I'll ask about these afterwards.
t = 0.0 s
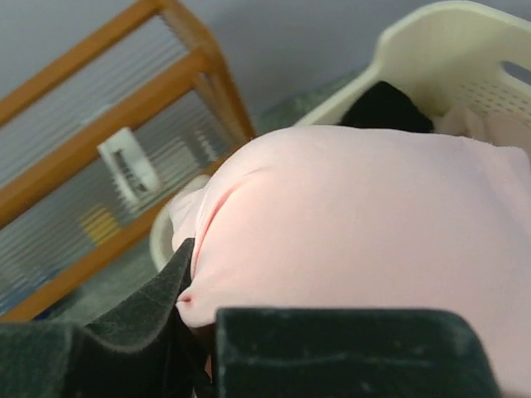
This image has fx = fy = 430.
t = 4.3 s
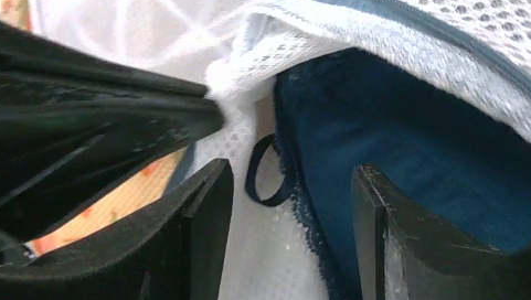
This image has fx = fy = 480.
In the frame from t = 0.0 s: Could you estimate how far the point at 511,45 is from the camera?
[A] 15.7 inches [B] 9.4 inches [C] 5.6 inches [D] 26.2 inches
A
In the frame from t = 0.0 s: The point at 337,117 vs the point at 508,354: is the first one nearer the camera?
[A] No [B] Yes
A
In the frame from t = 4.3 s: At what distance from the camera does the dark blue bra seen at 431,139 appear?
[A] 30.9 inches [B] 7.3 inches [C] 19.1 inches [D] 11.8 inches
B
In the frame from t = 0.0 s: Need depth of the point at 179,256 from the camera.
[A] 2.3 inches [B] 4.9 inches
B
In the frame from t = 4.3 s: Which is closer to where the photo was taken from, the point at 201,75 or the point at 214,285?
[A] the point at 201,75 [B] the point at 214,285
B
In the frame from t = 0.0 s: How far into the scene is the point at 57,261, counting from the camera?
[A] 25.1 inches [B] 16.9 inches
B
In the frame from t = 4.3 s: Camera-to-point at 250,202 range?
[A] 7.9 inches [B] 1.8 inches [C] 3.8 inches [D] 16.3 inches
A
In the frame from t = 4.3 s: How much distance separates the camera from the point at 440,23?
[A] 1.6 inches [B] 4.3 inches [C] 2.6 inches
B
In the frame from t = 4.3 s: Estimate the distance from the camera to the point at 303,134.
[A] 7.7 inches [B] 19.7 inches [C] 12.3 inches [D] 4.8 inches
A
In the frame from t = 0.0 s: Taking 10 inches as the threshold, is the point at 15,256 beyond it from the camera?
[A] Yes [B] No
A
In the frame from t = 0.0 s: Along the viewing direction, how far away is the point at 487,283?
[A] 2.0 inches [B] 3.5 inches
B
